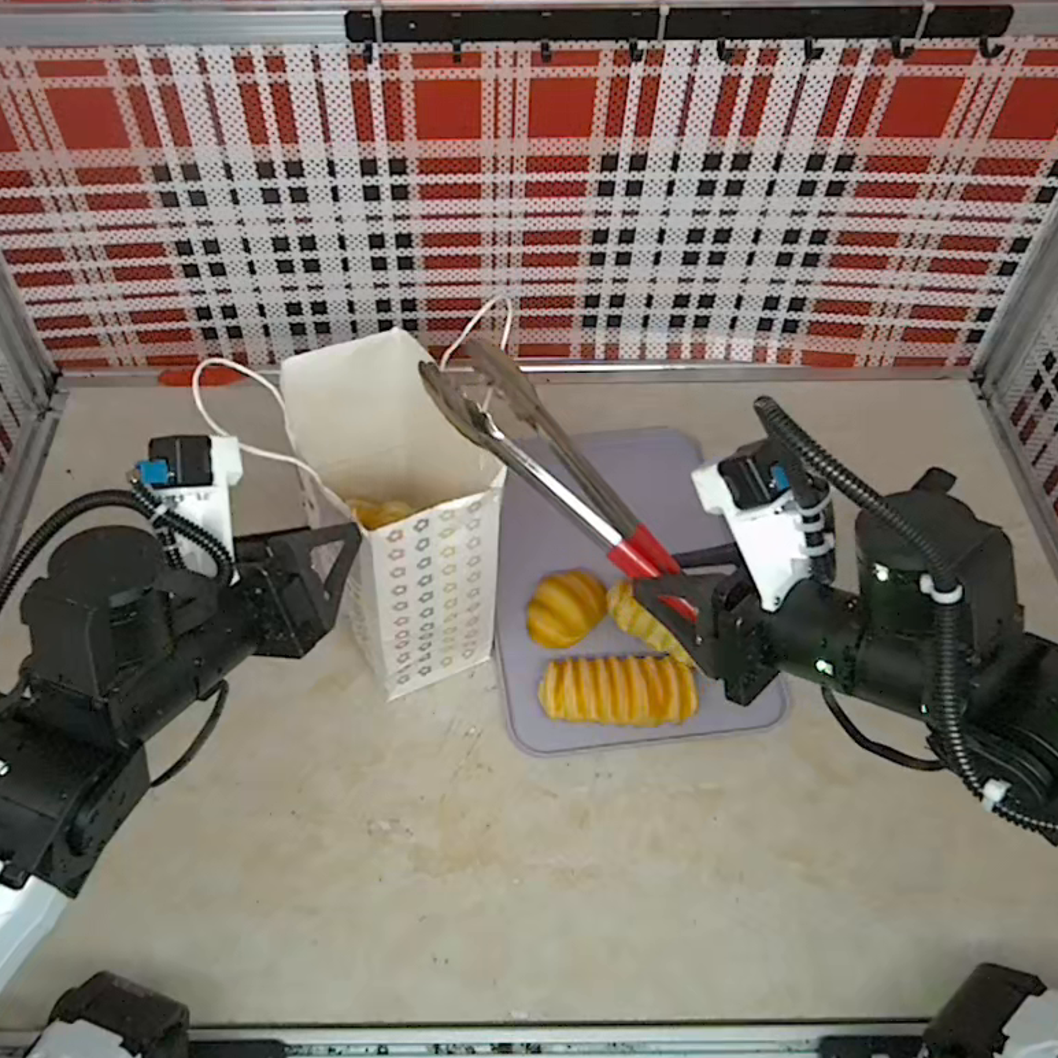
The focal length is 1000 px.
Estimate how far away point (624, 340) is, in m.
1.272
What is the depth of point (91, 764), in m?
0.492
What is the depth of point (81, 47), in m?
0.951
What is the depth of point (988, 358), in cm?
122.9
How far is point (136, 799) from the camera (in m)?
0.522
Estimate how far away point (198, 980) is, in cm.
80.7
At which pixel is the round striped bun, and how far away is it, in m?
(565, 605), 0.980 m
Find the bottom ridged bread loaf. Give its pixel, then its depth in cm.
(583, 691), 91.9 cm
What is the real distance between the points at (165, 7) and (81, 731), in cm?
68.2
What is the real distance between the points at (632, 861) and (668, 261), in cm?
66.4
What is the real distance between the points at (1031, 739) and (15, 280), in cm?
110.0
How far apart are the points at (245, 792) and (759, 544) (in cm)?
55.8
